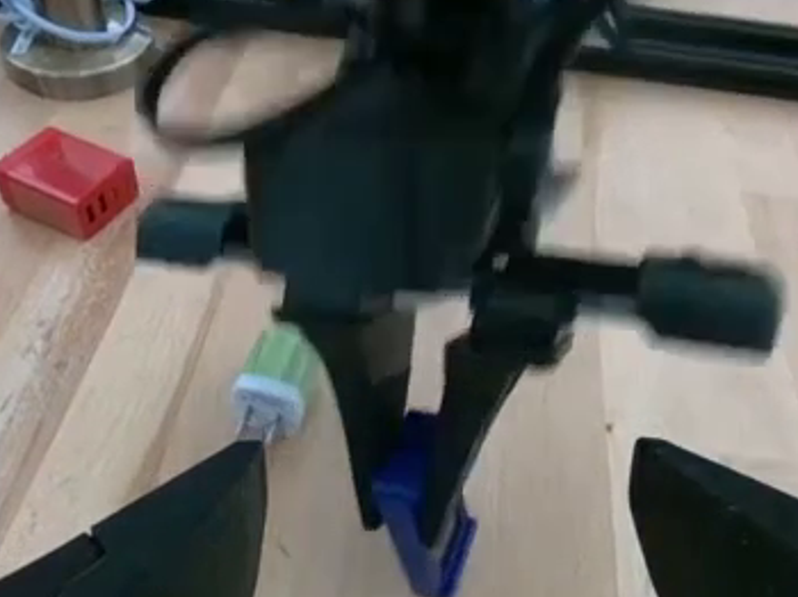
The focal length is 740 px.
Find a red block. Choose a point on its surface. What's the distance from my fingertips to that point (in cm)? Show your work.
Where the fingertips would meet: pixel (446, 468), depth ≈ 10.9 cm
Red block: pixel (64, 181), depth ≈ 37.1 cm
Ahead = object depth − fingertip depth = 37.1 − 10.9 = 26.2 cm
Right of the fingertips ≈ -16.8 cm
Down from the fingertips ≈ -10.1 cm
Distance = √(ahead² + right² + down²) = √(26.2² + (-16.8)² + (-10.1)²) = 32.7 cm
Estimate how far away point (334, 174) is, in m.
0.151
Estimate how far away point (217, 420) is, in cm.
31.7
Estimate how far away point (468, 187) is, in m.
0.147
